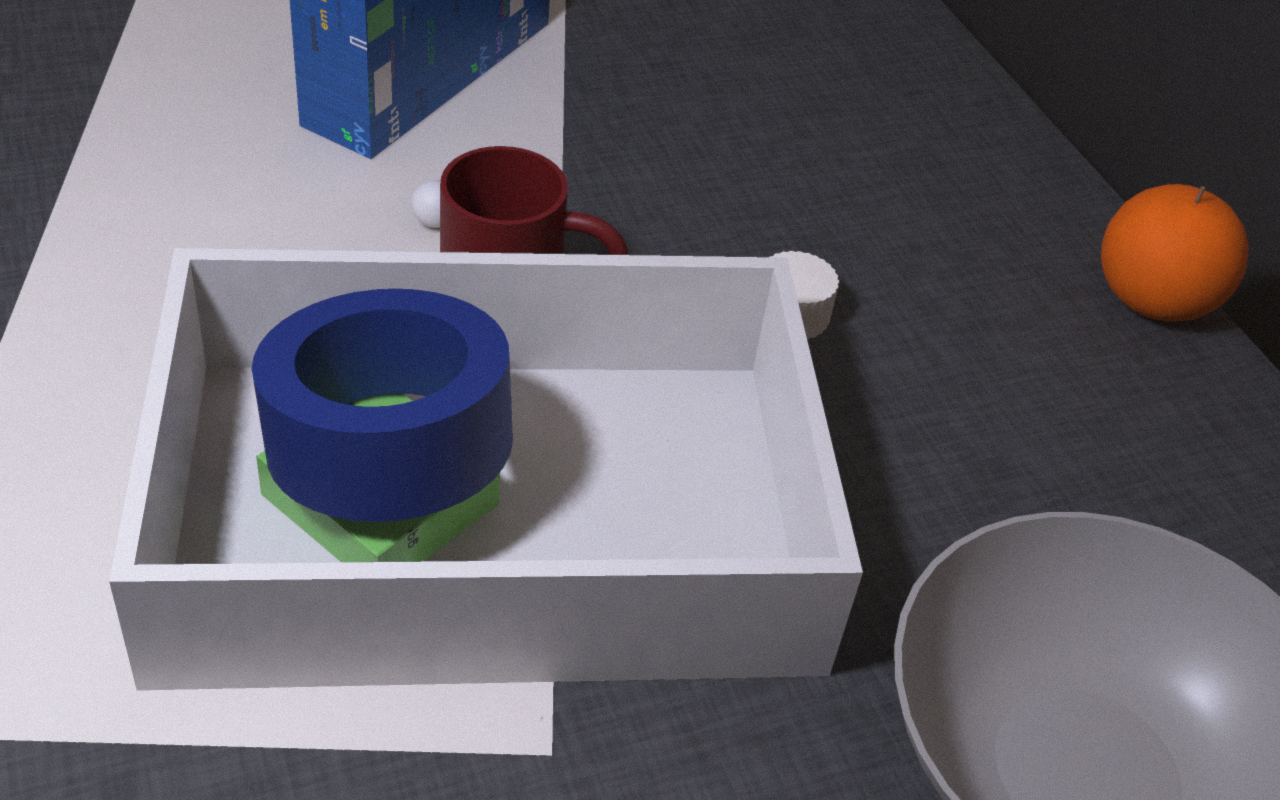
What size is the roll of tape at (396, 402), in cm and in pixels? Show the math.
Physical size ~ 10.8 cm
Endpoints: (260, 422), (510, 387)
Size in pixels = sqrt((510 - 260)**2 + (422 - 387)**2) = 252 px
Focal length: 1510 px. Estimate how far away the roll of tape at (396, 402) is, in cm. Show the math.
Distance from the camera = focal length * physical size / size in pixels = 1510 * 10.8 / 252 = 64.7 cm
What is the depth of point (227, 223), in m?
0.854
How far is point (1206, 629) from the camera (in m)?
0.673
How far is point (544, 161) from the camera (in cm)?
79.1
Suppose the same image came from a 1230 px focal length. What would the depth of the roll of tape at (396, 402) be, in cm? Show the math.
Distance from the camera = focal length * physical size / size in pixels = 1230 * 10.8 / 252 = 52.7 cm
